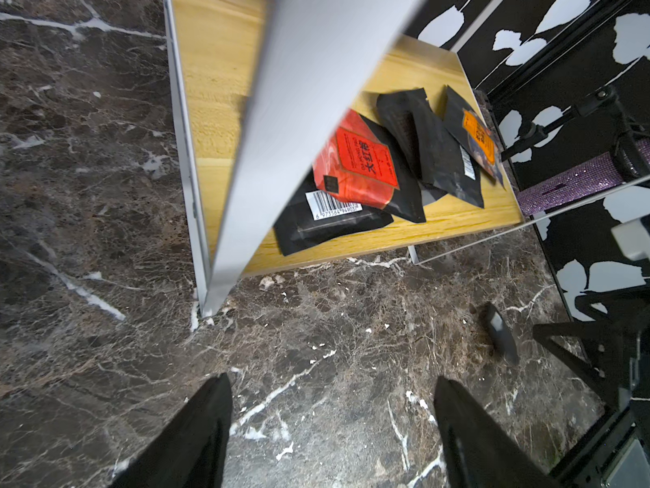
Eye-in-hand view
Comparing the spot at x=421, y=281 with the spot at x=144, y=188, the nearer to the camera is the spot at x=144, y=188.
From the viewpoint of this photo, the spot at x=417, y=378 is 34.8 centimeters away.
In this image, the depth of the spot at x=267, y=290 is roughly 30.2 centimeters.
